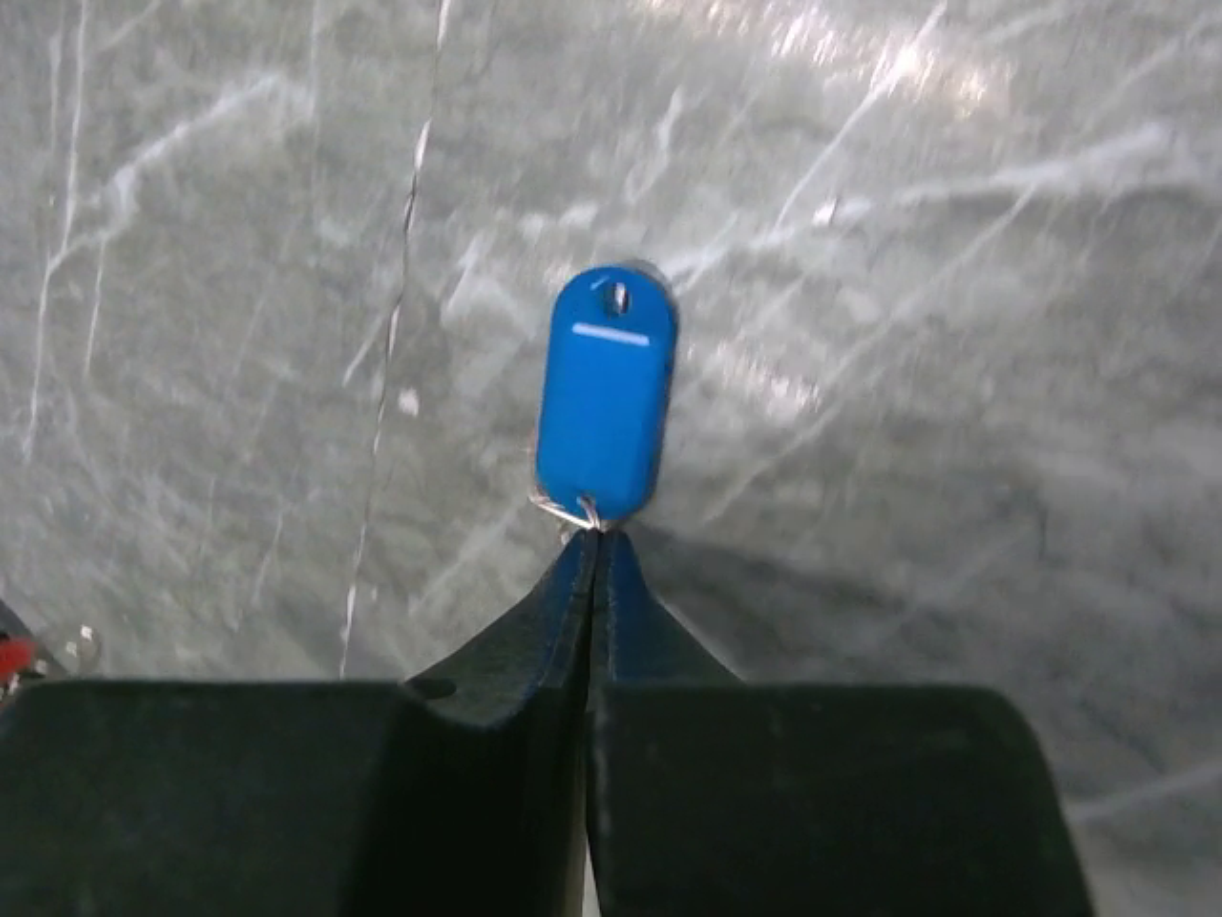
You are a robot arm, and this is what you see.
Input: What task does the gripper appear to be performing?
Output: Grasping a tag by its ring
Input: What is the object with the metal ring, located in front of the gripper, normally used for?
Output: It is normally used to label and identify keys.
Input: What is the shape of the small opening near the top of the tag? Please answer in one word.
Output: Oval
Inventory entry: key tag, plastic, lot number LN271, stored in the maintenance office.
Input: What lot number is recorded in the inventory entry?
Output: LN271
Input: How far away from the viewer does the blue key at [606, 392] sit in cm? Number only.
Output: 13.7
